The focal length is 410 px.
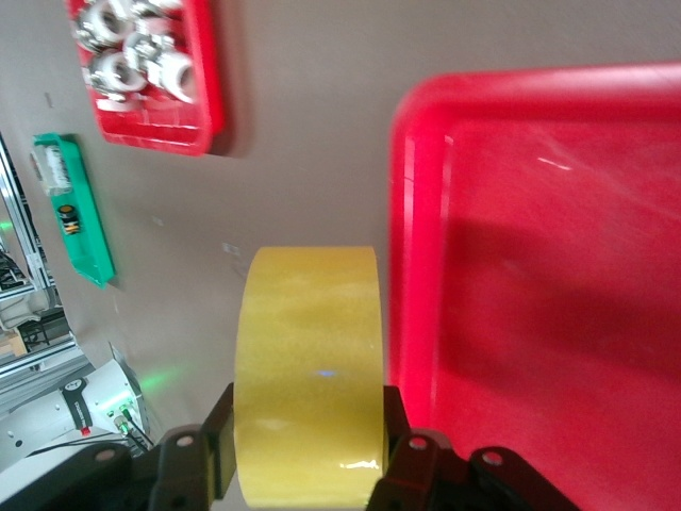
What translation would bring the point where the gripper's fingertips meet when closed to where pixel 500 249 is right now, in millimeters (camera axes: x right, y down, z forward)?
(105, -64, 81)

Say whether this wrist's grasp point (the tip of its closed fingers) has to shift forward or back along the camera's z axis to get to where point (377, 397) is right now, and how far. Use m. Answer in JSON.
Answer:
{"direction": "back", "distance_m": 0.026}

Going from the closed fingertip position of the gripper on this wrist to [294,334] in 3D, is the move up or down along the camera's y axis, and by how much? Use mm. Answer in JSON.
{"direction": "up", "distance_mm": 32}

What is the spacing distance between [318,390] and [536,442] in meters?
0.201

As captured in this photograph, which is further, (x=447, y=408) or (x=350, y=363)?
(x=447, y=408)

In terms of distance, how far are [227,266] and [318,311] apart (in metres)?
0.374

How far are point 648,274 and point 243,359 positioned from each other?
0.190 m

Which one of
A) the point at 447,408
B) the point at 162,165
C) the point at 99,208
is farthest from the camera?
the point at 99,208

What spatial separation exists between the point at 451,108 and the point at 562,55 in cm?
5.5

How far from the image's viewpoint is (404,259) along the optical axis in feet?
0.865

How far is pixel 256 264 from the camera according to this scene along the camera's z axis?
0.582 ft

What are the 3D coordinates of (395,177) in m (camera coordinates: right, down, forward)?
(0.031, -0.048, 0.248)

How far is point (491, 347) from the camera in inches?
10.67

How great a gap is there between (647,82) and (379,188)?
0.561ft

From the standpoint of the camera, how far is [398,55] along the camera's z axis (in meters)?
0.258

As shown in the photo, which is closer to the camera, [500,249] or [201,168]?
[500,249]

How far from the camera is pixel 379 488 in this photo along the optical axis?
0.299 feet

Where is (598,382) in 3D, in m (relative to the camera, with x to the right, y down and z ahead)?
(0.142, 0.070, 0.228)

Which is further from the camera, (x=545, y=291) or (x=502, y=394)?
(x=502, y=394)

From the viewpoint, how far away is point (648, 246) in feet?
0.631

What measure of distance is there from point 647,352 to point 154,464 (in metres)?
0.226

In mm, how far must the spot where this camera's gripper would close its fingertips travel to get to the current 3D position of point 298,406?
26

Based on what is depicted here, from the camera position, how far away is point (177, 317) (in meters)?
0.692

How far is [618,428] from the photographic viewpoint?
227mm

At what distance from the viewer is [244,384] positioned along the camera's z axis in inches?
5.64

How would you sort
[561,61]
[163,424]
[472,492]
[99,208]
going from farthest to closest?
[163,424] → [99,208] → [561,61] → [472,492]

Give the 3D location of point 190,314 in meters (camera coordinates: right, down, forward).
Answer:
(-0.238, 0.090, 0.643)
